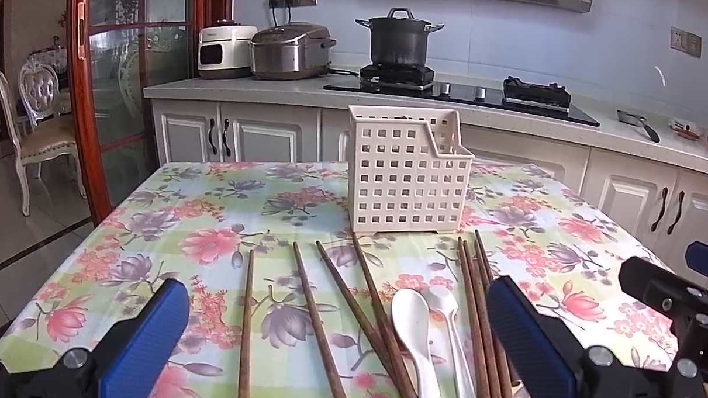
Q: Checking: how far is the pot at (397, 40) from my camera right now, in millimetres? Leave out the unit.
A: 1067
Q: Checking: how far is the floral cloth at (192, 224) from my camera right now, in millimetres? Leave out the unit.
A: 459
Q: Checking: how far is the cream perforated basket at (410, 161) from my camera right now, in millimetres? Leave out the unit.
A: 417
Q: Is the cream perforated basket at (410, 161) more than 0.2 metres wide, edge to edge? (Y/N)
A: N.
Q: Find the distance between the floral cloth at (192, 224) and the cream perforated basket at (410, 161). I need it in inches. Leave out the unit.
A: 11.7
